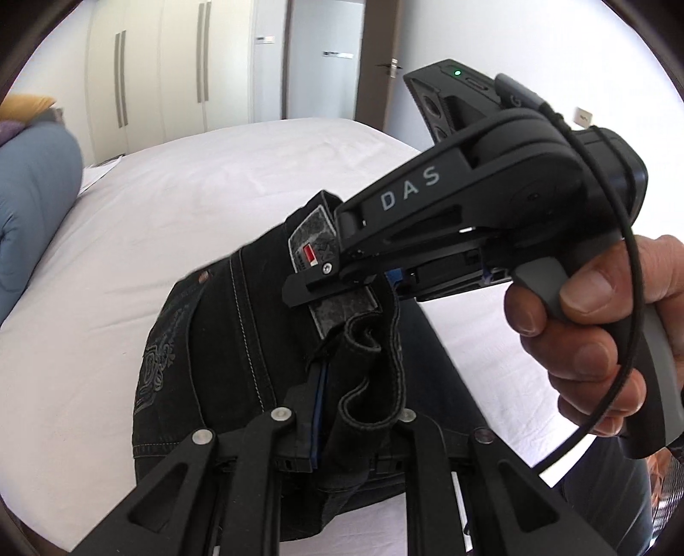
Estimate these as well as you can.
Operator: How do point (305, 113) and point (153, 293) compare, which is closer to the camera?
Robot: point (153, 293)
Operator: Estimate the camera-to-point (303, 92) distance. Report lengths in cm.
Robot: 202.3
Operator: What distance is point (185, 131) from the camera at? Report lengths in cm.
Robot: 159.0
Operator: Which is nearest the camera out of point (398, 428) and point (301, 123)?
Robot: point (398, 428)
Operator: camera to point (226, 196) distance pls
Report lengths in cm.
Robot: 46.2
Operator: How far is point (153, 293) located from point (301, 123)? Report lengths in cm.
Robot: 105.3
